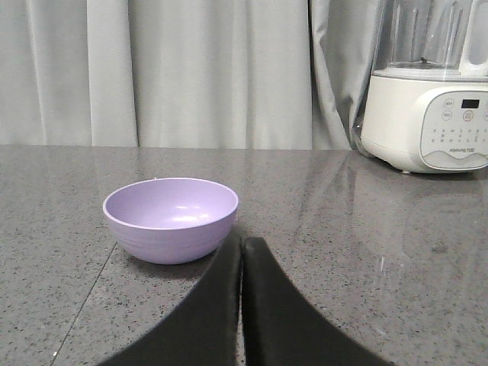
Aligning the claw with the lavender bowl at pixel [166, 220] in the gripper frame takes 8.6 cm to the left and 13.9 cm down.
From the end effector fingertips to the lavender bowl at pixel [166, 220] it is 32.9 cm.
